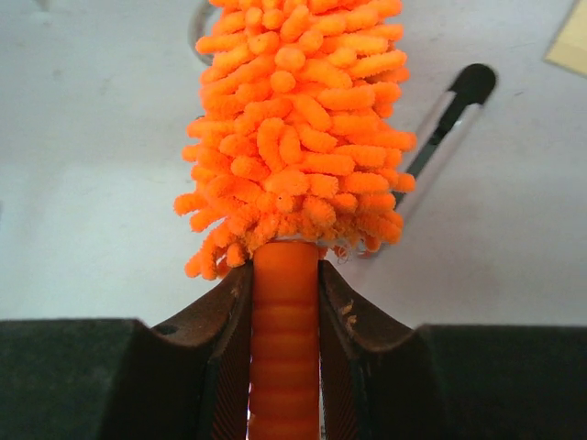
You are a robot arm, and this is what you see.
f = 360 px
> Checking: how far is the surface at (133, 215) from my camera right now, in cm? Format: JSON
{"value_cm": 29}
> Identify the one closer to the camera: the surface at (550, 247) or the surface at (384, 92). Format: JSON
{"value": "surface at (384, 92)"}
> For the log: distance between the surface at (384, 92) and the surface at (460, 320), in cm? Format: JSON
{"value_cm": 17}
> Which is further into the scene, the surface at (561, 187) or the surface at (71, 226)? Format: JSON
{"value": "surface at (71, 226)"}
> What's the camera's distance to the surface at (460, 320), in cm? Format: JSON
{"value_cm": 24}
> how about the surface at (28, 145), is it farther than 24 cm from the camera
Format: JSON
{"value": true}
